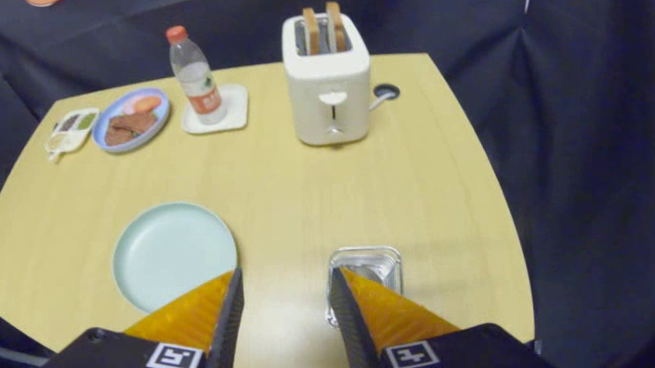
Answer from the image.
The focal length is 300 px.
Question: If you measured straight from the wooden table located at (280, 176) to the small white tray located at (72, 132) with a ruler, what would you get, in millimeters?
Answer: 554 millimeters.

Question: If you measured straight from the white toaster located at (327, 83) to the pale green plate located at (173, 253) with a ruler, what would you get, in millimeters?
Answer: 361 millimeters.

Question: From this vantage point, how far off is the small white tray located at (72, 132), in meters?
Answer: 0.611 meters.

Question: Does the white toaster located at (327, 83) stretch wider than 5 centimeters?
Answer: Yes.

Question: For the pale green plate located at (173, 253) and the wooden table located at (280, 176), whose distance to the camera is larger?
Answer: The wooden table.

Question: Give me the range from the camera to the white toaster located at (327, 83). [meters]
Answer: 0.395 meters.

